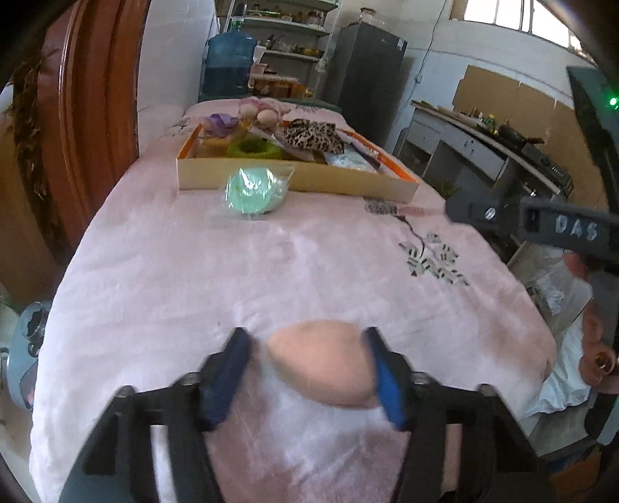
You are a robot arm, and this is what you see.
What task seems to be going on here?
The gripper seems to be picking up or putting down a rounded peach-coloured object on the cloth-covered table.
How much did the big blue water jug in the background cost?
Can't tell from the photo.
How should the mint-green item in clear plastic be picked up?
Grip it gently around its rounded middle rather than by the loose plastic, which could slip or tear.
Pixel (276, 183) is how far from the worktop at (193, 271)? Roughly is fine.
96 millimetres
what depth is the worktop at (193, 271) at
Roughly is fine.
143 millimetres
